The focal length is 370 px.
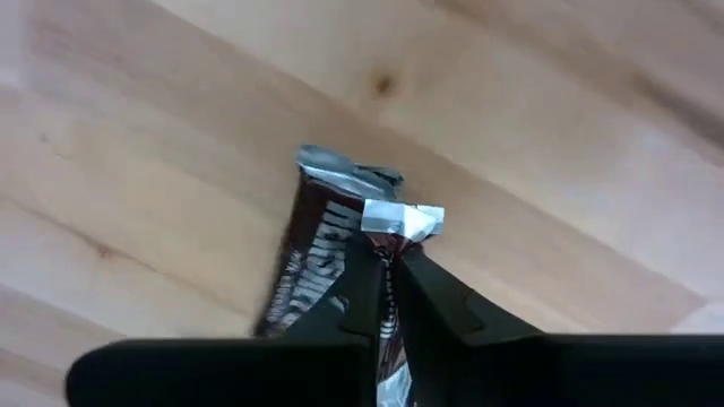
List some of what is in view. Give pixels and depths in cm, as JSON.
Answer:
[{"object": "dark candy bar", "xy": [318, 260], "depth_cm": 12.0}]

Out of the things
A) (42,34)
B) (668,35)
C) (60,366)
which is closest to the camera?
(668,35)

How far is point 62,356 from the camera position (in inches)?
7.05

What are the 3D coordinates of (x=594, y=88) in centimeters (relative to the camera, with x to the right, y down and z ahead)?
(5.9, -2.8, 9.1)

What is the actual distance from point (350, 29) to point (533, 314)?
10.9cm

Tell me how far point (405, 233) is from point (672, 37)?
78 millimetres

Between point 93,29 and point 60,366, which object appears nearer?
point 93,29

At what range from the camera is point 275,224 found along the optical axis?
124mm

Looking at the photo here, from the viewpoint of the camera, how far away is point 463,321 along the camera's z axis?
65mm

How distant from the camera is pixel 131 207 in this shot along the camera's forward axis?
129 millimetres

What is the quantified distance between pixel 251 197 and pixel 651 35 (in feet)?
0.378

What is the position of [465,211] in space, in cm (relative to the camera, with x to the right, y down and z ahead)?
(3.2, 0.4, 11.2)

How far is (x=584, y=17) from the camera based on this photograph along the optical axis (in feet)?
0.278

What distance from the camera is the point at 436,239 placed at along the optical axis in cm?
11.8

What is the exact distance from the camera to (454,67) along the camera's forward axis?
0.094 meters

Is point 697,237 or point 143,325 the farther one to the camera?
point 143,325

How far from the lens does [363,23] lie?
0.092 metres

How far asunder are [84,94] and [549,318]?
167 millimetres
